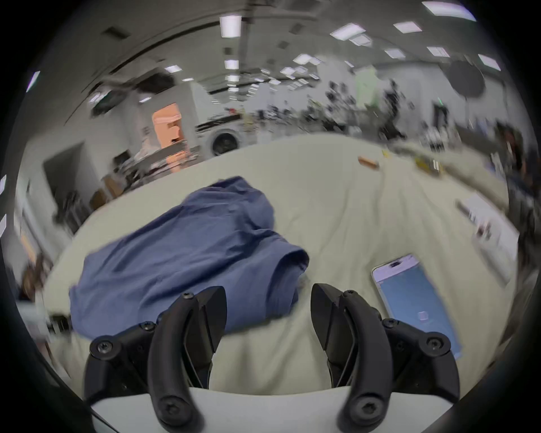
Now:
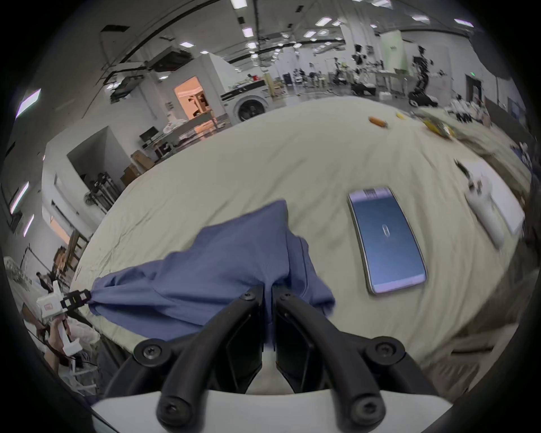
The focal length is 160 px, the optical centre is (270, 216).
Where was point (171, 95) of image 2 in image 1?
[148, 120]
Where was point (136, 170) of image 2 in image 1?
[105, 195]
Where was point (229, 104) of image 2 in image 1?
[204, 135]
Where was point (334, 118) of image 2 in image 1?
[322, 159]
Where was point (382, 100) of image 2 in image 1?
[353, 136]
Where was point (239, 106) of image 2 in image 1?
[214, 138]
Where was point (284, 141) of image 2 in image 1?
[268, 185]
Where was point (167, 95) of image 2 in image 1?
[145, 119]
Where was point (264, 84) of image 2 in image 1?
[240, 119]
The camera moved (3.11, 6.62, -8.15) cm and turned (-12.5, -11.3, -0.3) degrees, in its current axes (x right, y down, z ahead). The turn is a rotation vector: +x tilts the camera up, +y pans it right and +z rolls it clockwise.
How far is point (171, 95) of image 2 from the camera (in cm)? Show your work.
Match in image 1: (148, 120)
Lens distortion: too large to triangulate
Estimated depth ≈ 460.1 cm
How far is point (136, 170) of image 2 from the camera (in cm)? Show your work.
Match in image 1: (105, 195)
Lens distortion: too large to triangulate
Estimated depth ≈ 405.5 cm
